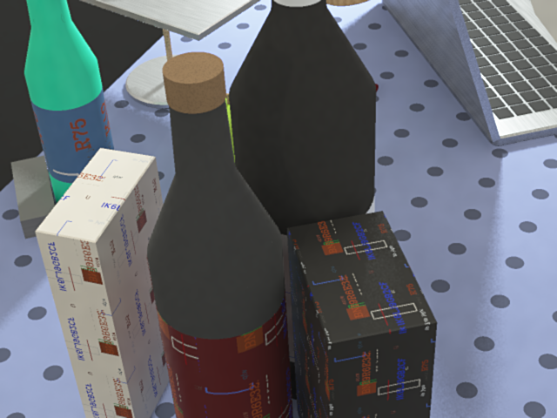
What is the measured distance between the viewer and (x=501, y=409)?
2.222 ft

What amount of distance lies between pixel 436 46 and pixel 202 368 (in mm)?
510

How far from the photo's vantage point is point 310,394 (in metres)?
0.603

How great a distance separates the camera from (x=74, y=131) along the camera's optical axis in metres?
0.807

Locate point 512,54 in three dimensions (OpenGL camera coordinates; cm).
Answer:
(24.6, 16.3, -102.2)

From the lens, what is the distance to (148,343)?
0.661m

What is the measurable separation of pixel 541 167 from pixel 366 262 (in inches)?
15.63

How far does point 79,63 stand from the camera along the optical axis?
2.560 ft

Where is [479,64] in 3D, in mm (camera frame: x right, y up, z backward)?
(210, 150, -1009)

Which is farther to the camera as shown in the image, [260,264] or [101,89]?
[101,89]

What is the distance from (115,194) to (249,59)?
118 millimetres

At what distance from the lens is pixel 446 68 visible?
0.955 meters

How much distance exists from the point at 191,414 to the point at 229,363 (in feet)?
0.193

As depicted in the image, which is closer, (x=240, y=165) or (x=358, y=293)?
(x=358, y=293)

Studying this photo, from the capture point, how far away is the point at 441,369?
2.323 feet

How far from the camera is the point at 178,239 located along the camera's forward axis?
512mm
